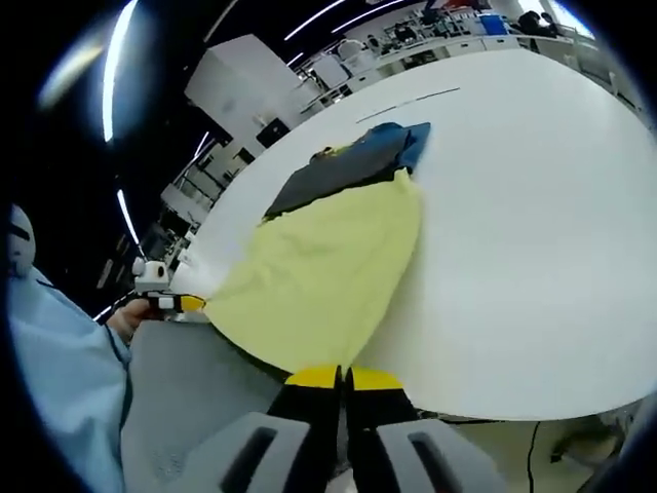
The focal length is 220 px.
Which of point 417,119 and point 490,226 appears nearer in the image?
point 490,226

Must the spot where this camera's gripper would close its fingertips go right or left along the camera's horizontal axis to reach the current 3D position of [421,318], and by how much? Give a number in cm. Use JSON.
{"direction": "right", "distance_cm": 4.8}

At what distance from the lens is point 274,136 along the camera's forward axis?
90.10 inches

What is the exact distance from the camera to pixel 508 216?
138 millimetres

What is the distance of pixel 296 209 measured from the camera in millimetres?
352

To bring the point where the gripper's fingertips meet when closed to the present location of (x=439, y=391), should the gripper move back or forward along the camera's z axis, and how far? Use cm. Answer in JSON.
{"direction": "back", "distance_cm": 1.9}

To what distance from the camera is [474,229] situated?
15.4 cm

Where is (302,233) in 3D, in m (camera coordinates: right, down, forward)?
(-0.049, -0.038, 0.280)

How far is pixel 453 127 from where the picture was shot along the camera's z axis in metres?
0.244

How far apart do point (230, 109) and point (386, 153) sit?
10.378 feet

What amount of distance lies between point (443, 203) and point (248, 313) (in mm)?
255

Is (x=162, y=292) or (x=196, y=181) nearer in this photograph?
(x=162, y=292)

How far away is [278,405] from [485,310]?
0.133 m

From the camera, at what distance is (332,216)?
26.7cm

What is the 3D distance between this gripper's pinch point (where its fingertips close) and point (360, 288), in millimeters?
58

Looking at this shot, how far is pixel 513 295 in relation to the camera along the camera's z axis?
0.110 m

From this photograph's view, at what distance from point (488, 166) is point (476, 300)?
15.0 centimetres

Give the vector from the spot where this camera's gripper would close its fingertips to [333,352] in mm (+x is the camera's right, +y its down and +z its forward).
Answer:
(-16, 10, 20)

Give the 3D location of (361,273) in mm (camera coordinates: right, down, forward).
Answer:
(19, 9, 183)

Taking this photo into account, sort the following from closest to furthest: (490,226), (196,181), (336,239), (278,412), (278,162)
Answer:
(278,412) < (490,226) < (336,239) < (278,162) < (196,181)

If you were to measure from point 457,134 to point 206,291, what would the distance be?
626mm

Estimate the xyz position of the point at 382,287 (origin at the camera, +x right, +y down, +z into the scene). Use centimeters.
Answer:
(3.2, 1.8, 16.2)

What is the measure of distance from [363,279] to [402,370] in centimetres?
7.8

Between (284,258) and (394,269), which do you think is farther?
(284,258)

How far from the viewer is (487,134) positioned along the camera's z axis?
0.197 meters

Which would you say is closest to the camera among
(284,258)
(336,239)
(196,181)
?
(336,239)

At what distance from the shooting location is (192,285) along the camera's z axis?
64.8 cm
